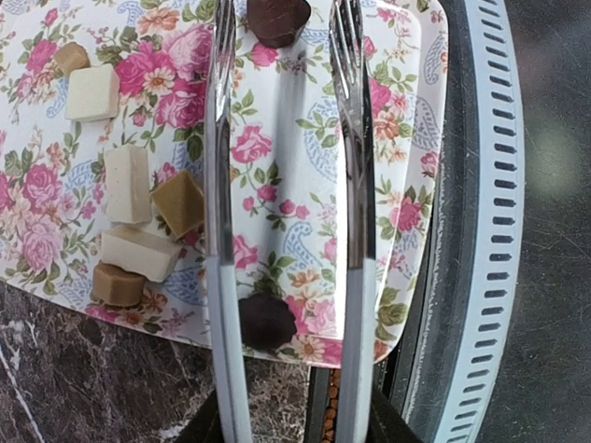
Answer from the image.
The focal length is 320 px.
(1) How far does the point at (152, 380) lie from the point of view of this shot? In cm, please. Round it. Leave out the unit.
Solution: 16
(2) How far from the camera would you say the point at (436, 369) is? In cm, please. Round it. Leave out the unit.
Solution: 16
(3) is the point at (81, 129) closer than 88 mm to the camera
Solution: no
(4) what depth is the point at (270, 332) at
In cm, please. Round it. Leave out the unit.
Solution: 14
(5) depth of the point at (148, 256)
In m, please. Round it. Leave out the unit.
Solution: 0.13
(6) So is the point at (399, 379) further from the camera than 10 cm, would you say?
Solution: yes
